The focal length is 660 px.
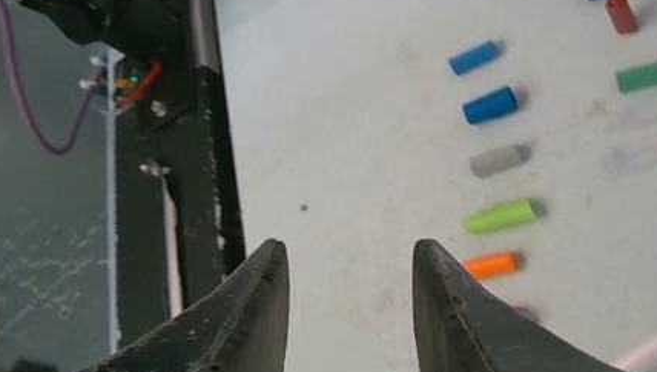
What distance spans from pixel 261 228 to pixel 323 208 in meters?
0.06

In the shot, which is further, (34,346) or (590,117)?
(34,346)

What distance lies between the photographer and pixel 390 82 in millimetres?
473

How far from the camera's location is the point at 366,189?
1.497 feet

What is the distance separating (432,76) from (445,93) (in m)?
0.02

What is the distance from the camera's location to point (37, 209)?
683 mm

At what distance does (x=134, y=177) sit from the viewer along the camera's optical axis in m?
0.60

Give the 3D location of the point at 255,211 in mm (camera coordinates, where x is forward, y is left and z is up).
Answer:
(511, 56, -19)

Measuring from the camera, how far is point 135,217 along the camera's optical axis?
584 millimetres

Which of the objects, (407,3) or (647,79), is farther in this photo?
(407,3)

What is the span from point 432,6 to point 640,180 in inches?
7.85

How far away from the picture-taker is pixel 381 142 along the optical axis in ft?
1.51

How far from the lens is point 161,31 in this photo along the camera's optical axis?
1.997 feet

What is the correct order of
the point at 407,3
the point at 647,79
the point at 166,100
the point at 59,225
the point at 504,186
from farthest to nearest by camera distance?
the point at 59,225 → the point at 166,100 → the point at 407,3 → the point at 504,186 → the point at 647,79

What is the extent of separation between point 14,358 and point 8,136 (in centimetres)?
27.6

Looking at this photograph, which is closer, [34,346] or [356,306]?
[356,306]

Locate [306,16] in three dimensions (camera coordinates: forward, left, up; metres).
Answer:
(0.548, 0.018, 0.141)

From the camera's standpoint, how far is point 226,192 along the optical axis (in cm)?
53.8

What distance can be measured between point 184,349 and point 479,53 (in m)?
0.38

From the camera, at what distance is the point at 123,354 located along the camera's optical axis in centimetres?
8.8

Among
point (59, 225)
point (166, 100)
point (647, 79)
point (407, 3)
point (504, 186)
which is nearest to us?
point (647, 79)

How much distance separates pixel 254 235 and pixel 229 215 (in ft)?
0.11

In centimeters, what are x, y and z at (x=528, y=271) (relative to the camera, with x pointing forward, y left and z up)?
(37.2, -11.4, -4.8)
